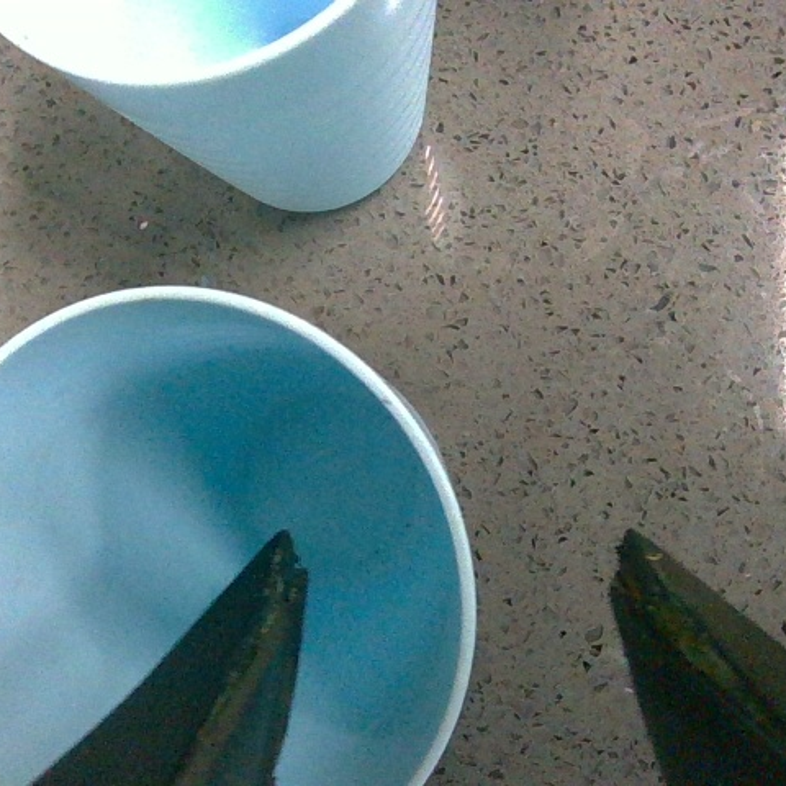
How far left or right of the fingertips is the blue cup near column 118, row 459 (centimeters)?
6.3 left

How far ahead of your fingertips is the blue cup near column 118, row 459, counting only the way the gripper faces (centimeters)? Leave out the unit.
3.2

